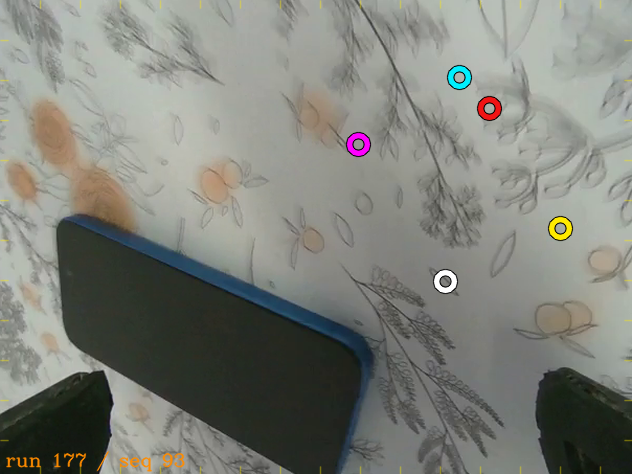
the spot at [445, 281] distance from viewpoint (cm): 13.1
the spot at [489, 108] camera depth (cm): 11.1
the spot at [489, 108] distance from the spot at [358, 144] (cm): 3.6
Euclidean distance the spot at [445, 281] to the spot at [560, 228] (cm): 3.4
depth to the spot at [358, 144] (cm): 13.0
